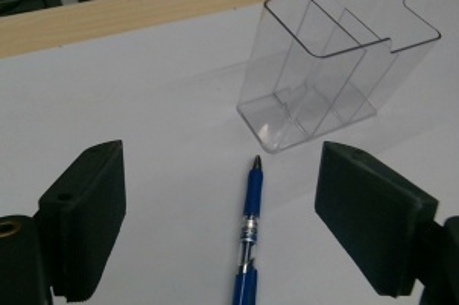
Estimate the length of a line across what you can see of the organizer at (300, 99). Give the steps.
Real size ≈ 14.5 cm
Edges: (242, 88), (422, 18)
Size in pixels = sqrt((422 - 242)^2 + (88 - 18)^2) = 193 px
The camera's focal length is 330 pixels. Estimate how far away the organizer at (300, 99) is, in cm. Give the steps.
Depth = focal length * real size / size in pixels = 330 * 14.5 / 193 = 24.8 cm
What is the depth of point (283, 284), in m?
0.22
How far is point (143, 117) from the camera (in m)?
0.28
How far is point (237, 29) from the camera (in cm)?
36.3
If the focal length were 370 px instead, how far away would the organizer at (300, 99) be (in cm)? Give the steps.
Depth = focal length * real size / size in pixels = 370 * 14.5 / 193 = 27.8 cm
